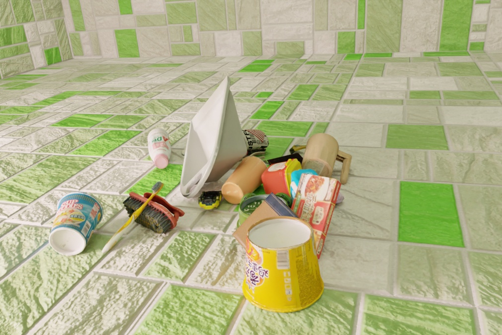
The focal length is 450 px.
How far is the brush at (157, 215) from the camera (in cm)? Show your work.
Edges: (129, 194), (176, 225)
Real span across the line of sight ≈ 12.3 cm
Apparent span = √((176 - 129)² + (225 - 194)²) = 56 px
Distance from the camera = focal length × real span / apparent span = 450 × 12.3 / 56 = 98.8 cm
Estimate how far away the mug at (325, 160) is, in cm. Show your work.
Edges: (304, 148), (350, 165)
Real span across the line of sight ≈ 12.2 cm
Apparent span = √((350 - 304)² + (165 - 148)²) = 49 px
Distance from the camera = focal length × real span / apparent span = 450 × 12.2 / 49 = 112.0 cm
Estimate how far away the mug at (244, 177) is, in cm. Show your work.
Edges: (261, 159), (228, 202)
Real span across the line of sight ≈ 13.0 cm
Apparent span = √((261 - 228)² + (202 - 159)²) = 54 px
Distance from the camera = focal length × real span / apparent span = 450 × 13.0 / 54 = 108.3 cm
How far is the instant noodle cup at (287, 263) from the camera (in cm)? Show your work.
Edges: (283, 216), (283, 312)
Real span across the line of sight ≈ 15.9 cm
Apparent span = 312 - 216 = 96 px
Distance from the camera = focal length × real span / apparent span = 450 × 15.9 / 96 = 74.5 cm
